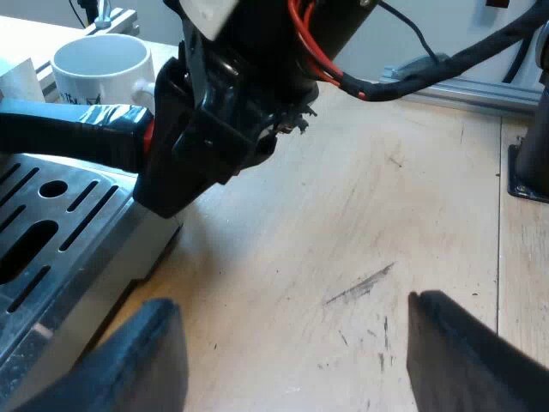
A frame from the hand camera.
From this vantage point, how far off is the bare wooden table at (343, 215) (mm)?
437 millimetres
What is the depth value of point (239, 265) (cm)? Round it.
39 centimetres
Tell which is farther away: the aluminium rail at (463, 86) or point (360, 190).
the aluminium rail at (463, 86)
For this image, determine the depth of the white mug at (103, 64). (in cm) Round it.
47 centimetres
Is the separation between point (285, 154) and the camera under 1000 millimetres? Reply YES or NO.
YES
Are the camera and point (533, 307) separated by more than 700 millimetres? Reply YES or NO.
NO
